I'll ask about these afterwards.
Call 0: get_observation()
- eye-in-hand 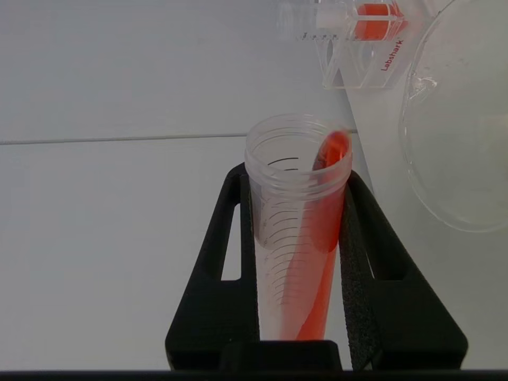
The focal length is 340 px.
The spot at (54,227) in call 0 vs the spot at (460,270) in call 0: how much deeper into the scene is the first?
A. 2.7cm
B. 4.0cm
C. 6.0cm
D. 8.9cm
C. 6.0cm
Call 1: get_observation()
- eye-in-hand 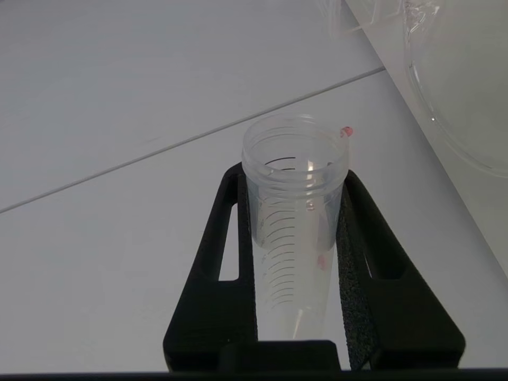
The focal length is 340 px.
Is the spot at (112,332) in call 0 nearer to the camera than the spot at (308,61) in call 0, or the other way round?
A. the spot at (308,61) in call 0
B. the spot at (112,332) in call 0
B. the spot at (112,332) in call 0
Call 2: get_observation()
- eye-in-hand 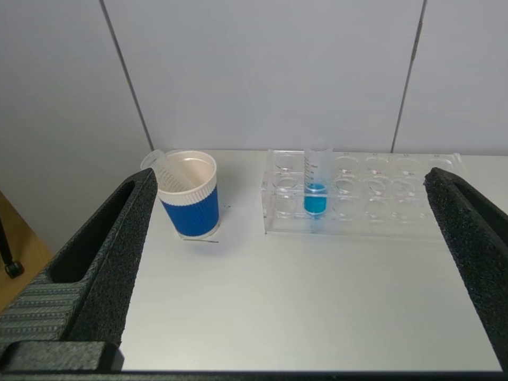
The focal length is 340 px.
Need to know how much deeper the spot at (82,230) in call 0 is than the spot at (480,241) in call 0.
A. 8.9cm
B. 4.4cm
A. 8.9cm
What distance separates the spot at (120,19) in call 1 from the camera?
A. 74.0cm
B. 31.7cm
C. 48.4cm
C. 48.4cm
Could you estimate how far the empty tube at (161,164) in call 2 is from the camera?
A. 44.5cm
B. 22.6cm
A. 44.5cm
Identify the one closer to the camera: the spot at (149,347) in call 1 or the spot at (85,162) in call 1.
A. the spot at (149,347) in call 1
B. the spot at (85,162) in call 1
A. the spot at (149,347) in call 1
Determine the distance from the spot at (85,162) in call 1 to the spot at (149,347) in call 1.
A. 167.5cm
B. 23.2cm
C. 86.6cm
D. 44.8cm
B. 23.2cm
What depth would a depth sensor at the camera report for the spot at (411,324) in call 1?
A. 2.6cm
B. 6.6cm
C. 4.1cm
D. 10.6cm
B. 6.6cm
